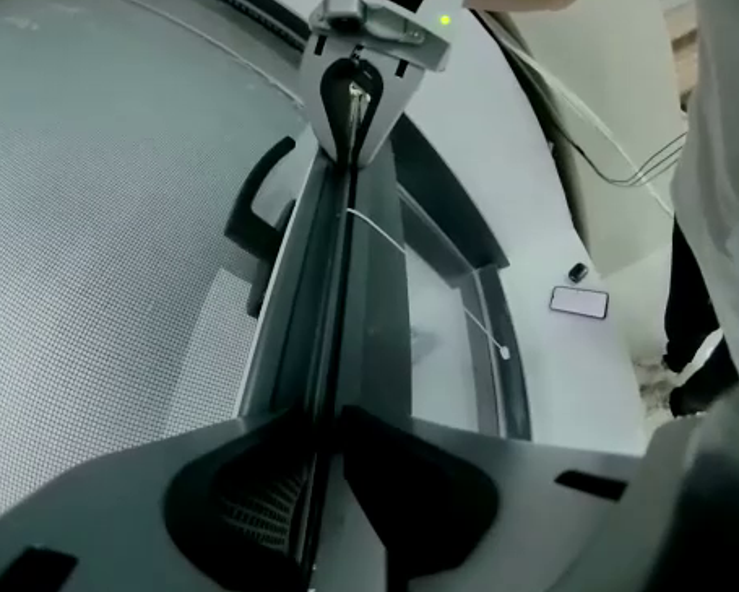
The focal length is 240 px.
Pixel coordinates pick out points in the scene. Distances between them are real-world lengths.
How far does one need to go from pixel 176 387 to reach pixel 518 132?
2.433 feet

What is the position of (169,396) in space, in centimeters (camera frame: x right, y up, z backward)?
(-11.9, -6.3, -11.3)

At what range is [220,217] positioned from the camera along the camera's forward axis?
18.0 cm

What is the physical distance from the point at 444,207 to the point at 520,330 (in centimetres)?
42.9

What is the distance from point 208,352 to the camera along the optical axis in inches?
5.52

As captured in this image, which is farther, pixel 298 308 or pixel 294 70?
pixel 294 70

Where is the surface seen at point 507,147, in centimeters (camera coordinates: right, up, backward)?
(34.4, 35.1, -51.7)

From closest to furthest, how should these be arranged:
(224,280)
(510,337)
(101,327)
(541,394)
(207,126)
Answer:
(101,327)
(224,280)
(207,126)
(541,394)
(510,337)

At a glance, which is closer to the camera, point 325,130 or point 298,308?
point 298,308

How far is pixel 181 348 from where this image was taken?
0.416ft

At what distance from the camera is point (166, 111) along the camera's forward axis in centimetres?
16.1

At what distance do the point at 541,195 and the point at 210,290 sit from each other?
821 millimetres

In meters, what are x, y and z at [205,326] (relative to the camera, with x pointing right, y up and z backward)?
(-0.112, -0.021, -0.144)

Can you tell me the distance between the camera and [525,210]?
66.5 centimetres

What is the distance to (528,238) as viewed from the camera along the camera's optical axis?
753 millimetres

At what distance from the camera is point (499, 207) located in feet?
2.164

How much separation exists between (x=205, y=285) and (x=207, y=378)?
6.8 centimetres

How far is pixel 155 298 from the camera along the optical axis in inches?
4.83

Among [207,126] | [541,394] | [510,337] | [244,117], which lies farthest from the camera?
[510,337]

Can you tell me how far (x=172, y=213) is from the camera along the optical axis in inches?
5.80

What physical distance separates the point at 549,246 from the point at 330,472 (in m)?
0.918

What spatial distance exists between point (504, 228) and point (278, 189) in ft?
2.337

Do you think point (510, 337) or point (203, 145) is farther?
point (510, 337)
